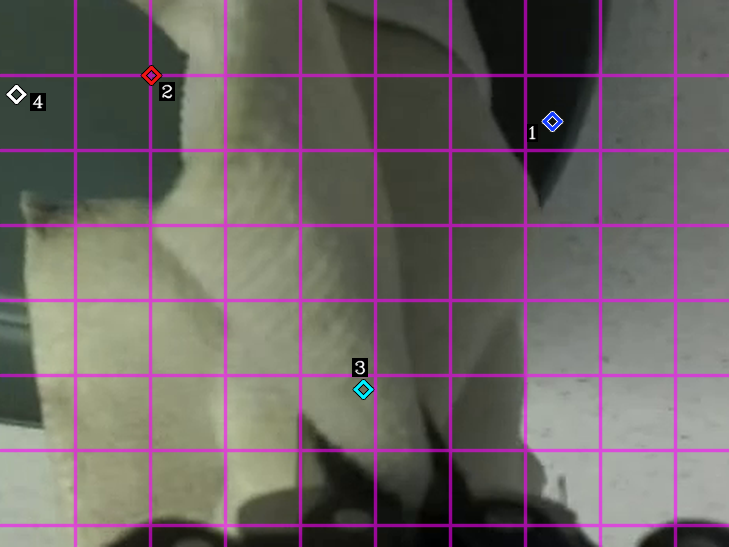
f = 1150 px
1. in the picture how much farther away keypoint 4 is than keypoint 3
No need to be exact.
14 centimetres.
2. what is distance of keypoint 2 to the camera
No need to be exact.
28 centimetres.
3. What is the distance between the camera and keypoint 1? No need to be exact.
26 centimetres.
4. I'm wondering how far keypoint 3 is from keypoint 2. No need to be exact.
16 centimetres.
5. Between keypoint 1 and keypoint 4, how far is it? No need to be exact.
13 centimetres.
